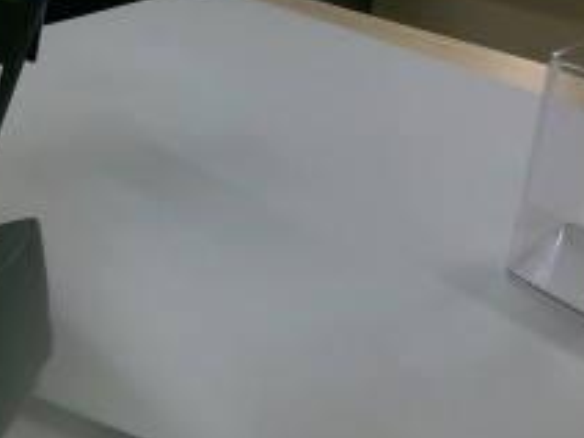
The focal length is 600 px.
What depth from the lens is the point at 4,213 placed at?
318mm

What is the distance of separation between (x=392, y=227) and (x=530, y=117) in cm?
15.7

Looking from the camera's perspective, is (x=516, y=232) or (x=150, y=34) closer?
(x=516, y=232)

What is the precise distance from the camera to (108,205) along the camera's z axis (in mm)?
322

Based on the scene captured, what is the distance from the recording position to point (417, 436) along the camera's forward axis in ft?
0.669

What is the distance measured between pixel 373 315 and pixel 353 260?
0.120 ft

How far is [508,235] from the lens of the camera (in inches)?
11.43

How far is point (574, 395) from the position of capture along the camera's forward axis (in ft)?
0.706

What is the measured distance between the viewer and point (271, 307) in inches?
10.06

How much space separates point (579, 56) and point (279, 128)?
202mm

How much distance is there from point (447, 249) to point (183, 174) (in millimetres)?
154

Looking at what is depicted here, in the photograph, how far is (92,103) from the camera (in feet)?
1.406

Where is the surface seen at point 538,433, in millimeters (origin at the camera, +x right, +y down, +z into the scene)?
(82, 72, 204)

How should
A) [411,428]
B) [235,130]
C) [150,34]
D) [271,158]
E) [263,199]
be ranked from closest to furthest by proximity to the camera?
1. [411,428]
2. [263,199]
3. [271,158]
4. [235,130]
5. [150,34]

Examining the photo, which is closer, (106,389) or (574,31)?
(106,389)

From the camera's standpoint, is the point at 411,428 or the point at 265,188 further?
the point at 265,188

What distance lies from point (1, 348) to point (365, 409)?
16.2 cm

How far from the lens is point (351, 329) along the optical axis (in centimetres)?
24.5

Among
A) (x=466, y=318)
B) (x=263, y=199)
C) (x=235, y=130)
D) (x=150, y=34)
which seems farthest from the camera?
(x=150, y=34)

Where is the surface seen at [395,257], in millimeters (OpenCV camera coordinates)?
(48, 18, 280)

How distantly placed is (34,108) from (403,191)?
0.272 m

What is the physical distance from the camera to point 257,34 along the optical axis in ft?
1.748

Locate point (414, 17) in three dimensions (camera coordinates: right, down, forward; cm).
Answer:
(35.7, -58.8, 173.5)
